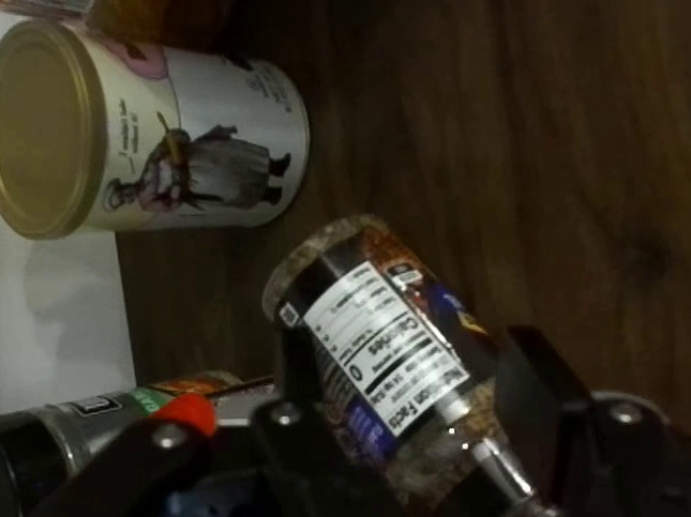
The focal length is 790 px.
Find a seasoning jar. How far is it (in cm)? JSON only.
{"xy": [143, 137], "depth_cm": 24.5}
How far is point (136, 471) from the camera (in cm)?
11.1
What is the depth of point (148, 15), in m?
0.298
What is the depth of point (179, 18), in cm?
30.7
